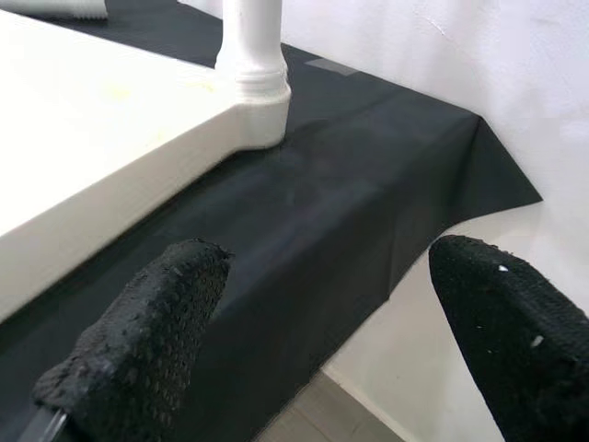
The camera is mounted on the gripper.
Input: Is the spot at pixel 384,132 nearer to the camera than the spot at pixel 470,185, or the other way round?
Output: the spot at pixel 384,132
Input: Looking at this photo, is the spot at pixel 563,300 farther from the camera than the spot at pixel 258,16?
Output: no
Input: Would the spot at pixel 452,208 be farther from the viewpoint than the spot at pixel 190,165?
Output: yes
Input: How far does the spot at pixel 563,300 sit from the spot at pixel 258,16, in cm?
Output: 24.5 centimetres
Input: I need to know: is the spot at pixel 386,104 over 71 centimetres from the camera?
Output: no
